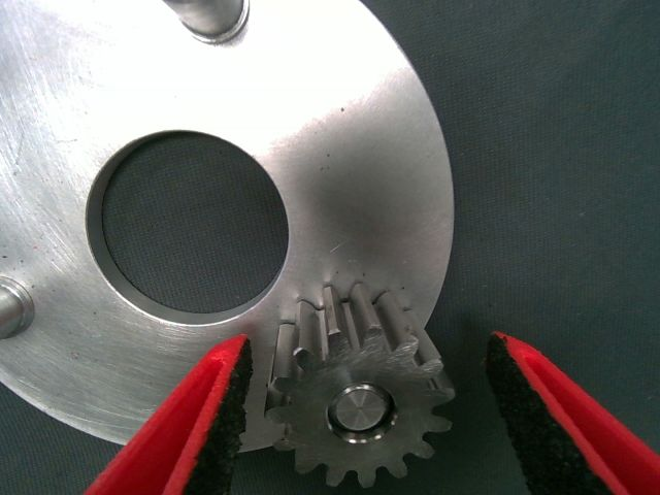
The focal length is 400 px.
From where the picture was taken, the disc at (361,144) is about 9.8 centimetres away.
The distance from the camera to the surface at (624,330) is 12.4 centimetres.
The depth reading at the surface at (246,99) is 9.3 centimetres.
